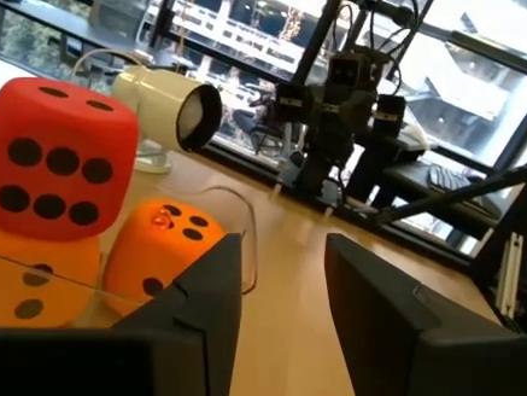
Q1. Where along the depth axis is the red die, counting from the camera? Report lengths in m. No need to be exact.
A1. 0.22 m

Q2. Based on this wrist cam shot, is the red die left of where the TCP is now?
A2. yes

